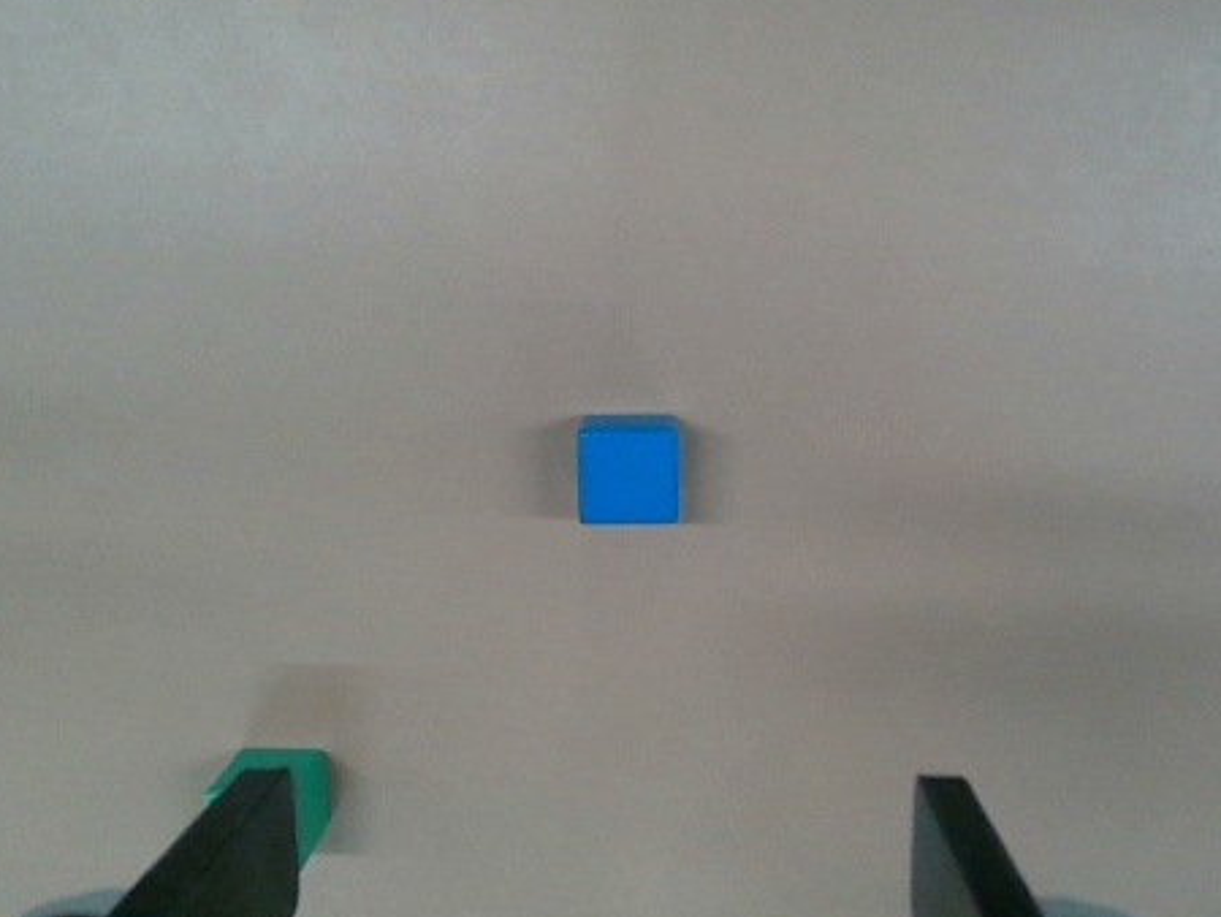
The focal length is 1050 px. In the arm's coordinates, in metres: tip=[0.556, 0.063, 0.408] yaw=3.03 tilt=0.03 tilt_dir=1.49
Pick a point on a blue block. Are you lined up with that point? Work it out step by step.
Blue block: pixel (628, 454)
Spot straight below the gripper: (655, 429)
Offset right in the image: about -0.014 m
Offset up in the image: about -0.012 m
Image right, in the arm's axes = (cos(yaw), sin(yaw)) = (cos(3.03), sin(3.03)) = (-0.994, 0.111)
Image up, in the arm's axes = (-sin(yaw), cos(yaw)) = (-0.111, -0.994)
Move = offset right * image right + offset up * image up = -0.014 * (-0.994, 0.111) + (-0.012) * (-0.111, -0.994) = (0.015, 0.010) m
Goal = tip + move = (0.556, 0.063) + (0.015, 0.010) = (0.571, 0.073) m
Length of the move = sqrt(0.015^2 + 0.010^2) = 0.018 m
Lined up (within 0.02 m)? 0.018 < 0.02, so yes
